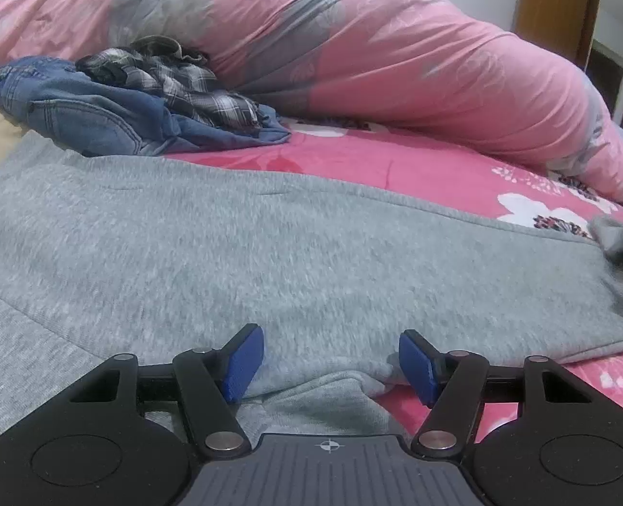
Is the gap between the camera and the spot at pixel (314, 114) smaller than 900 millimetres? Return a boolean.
true
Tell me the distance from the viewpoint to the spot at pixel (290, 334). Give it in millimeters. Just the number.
156
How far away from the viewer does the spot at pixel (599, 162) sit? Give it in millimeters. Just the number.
642
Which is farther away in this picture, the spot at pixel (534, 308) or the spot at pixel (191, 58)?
spot at pixel (191, 58)
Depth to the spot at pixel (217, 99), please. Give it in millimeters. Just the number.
417
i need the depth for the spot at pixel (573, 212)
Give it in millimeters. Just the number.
475
